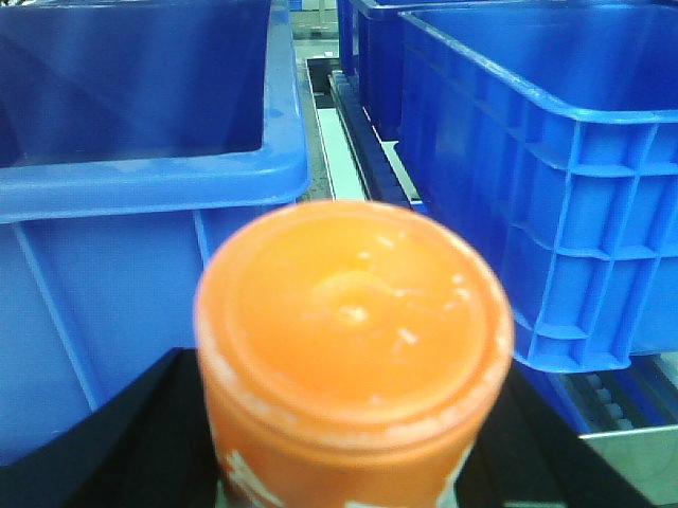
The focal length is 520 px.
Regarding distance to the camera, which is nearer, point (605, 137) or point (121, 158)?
point (605, 137)

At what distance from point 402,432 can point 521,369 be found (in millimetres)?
325

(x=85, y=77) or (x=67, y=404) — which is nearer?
(x=67, y=404)

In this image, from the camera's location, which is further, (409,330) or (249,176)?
(249,176)

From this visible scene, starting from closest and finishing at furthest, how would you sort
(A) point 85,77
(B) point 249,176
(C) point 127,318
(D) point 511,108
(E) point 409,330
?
(E) point 409,330, (B) point 249,176, (C) point 127,318, (D) point 511,108, (A) point 85,77

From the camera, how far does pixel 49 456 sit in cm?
7.9

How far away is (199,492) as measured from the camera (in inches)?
3.61

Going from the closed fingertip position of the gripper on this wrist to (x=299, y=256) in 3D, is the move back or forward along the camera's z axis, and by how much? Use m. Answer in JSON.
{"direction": "back", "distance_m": 0.034}

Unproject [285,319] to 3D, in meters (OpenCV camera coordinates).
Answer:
(-0.006, 0.013, 0.078)

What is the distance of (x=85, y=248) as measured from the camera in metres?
0.206

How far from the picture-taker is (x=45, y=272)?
207mm

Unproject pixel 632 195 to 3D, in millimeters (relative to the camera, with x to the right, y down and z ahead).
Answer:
(148, -17, 255)

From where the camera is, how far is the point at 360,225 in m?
0.092

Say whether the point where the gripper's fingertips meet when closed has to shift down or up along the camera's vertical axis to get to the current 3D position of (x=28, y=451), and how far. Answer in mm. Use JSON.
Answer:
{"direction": "down", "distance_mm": 86}

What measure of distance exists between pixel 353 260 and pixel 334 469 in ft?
0.105

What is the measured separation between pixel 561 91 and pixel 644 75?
9.1 cm

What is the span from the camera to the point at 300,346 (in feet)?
0.245

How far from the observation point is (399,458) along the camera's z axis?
69mm

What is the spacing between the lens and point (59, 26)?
567mm

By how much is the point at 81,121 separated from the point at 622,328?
587mm

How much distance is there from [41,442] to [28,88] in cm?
45.8

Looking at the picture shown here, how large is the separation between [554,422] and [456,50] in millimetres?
333

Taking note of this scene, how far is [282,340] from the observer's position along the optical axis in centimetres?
7.5

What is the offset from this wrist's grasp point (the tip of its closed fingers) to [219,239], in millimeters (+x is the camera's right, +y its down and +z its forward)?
(-43, -26, 92)

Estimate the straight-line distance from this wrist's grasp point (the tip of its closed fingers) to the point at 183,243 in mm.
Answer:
107

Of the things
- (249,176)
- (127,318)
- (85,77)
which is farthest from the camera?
(85,77)

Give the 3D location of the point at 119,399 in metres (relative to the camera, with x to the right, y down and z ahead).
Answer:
(-0.037, 0.031, 0.095)
